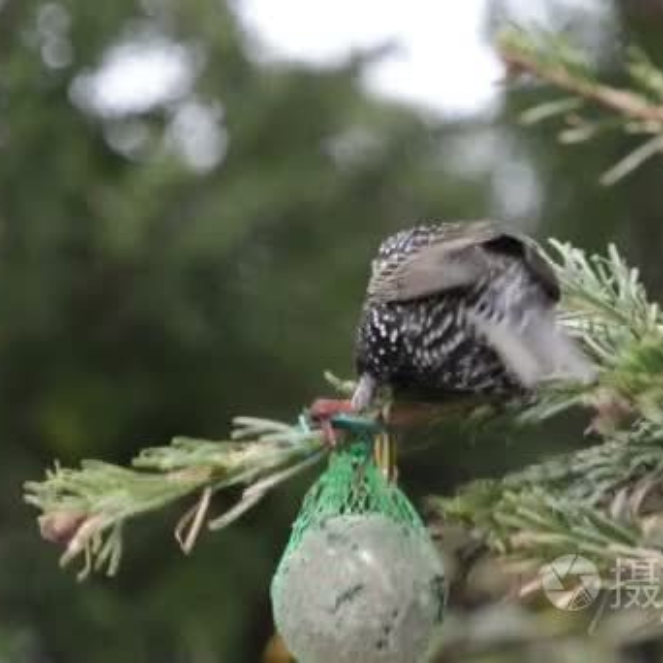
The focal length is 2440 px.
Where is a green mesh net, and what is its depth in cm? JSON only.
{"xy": [353, 495], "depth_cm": 94.9}
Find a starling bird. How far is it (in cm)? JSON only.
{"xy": [462, 316], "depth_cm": 96.4}
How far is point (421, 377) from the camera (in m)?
0.957
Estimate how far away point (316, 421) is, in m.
0.921
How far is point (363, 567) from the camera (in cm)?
91.0
